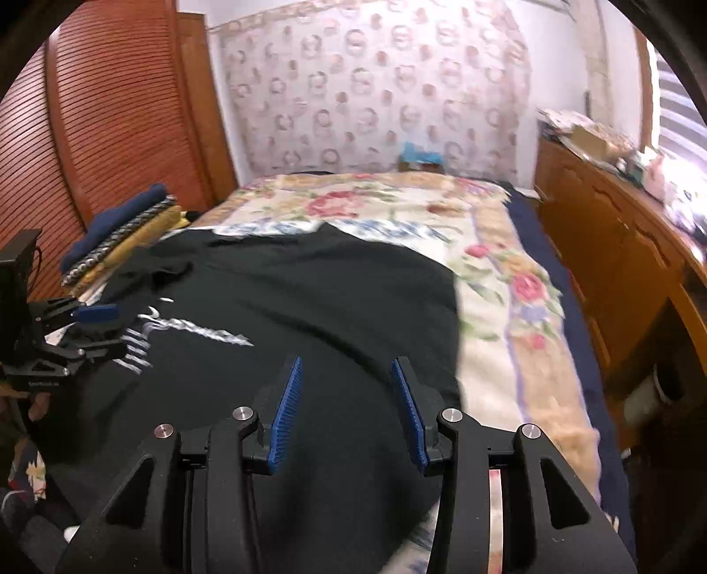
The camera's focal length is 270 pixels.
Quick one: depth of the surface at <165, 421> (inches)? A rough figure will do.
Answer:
Roughly 6 in.
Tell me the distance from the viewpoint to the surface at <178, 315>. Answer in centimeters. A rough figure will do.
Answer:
Roughly 25 cm.
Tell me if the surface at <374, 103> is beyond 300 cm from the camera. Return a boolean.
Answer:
False
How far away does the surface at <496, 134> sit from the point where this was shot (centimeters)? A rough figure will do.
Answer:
Roughly 144 cm.
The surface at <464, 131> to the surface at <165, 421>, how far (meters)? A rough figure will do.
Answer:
Roughly 2.05 m.
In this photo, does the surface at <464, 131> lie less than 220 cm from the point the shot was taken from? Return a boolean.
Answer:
True
